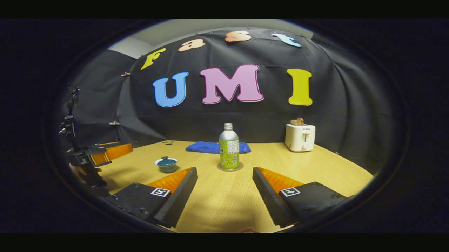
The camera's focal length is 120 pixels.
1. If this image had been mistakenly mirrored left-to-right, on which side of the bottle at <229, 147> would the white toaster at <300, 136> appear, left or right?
left
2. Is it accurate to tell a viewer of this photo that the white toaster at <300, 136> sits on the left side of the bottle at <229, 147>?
no
